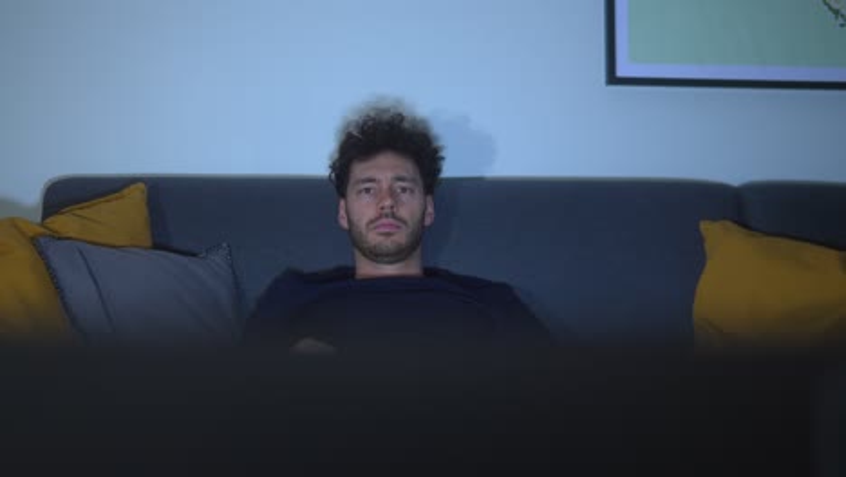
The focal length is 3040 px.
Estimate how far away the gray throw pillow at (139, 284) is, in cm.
493.7
